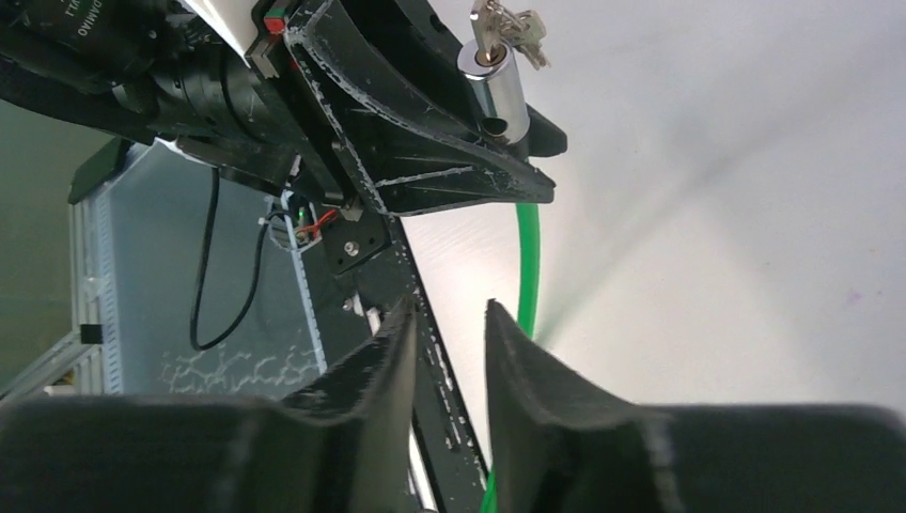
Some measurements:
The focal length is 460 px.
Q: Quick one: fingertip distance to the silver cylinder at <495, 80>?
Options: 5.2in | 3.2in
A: 3.2in
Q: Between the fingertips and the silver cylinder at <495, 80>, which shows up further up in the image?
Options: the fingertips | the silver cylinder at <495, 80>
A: the silver cylinder at <495, 80>
